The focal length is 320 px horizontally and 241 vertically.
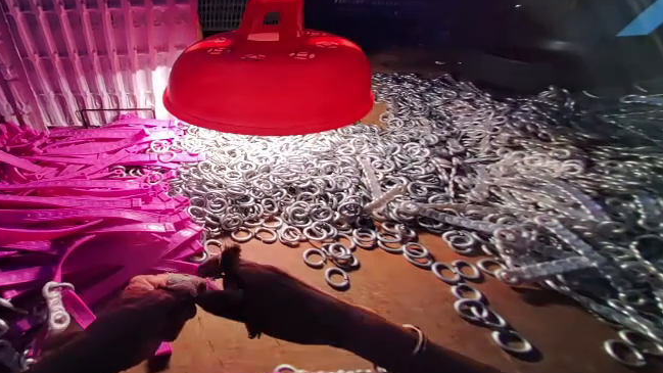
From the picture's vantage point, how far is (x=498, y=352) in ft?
1.53

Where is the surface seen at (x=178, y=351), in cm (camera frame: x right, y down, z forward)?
(-15.0, 23.8, 32.8)

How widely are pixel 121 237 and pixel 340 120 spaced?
31.7cm

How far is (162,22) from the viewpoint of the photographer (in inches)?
16.48

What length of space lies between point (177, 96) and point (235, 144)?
0.21 m

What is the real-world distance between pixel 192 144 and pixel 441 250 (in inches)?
16.09

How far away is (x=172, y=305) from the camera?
24.7cm

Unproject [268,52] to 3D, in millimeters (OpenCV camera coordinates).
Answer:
(-59, -199, 356)

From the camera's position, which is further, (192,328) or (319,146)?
(319,146)

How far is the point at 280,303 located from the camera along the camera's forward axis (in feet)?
0.87

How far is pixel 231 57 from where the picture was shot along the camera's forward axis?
13.51 inches

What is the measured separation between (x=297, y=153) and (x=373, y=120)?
315 millimetres

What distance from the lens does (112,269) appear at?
1.091 ft

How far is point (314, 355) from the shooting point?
38.3cm

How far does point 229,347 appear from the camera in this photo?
0.35 metres

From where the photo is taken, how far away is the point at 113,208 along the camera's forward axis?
34.6 cm

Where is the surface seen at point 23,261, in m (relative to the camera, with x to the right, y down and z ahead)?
(-0.319, 0.123, 0.261)

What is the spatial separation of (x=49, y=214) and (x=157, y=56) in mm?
381

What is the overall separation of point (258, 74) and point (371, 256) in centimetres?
34.7
